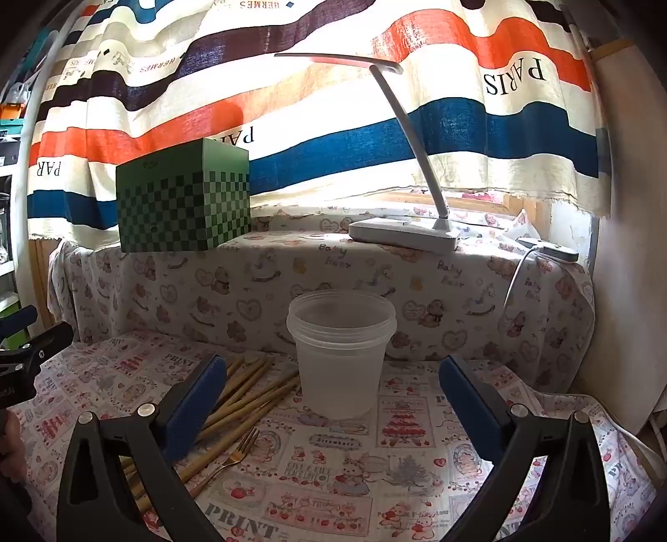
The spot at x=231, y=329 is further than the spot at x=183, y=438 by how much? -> 0.264 metres
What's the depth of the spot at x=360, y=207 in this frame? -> 0.374 metres
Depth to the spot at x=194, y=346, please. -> 0.325 metres
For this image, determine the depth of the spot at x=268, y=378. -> 0.279 metres
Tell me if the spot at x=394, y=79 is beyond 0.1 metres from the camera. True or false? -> true
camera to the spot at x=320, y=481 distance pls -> 0.151 metres
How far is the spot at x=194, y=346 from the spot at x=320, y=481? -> 0.265 metres
